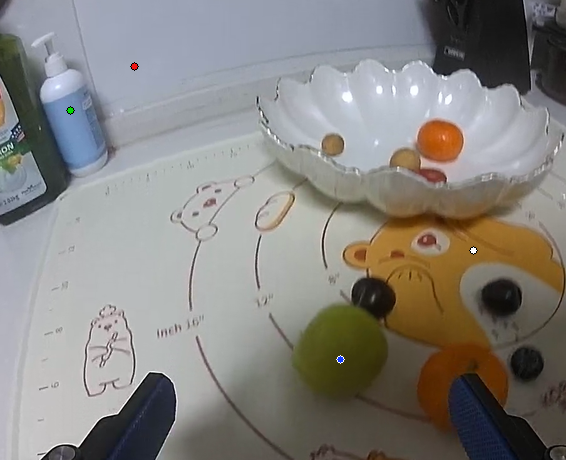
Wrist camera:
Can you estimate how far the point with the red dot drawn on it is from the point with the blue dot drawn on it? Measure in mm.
roughly 457mm

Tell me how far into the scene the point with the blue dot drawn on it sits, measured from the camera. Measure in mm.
roughly 169mm

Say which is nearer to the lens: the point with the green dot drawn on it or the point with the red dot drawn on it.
the point with the green dot drawn on it

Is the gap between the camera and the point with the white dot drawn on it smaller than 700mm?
yes

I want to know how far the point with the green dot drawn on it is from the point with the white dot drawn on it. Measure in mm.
roughly 439mm

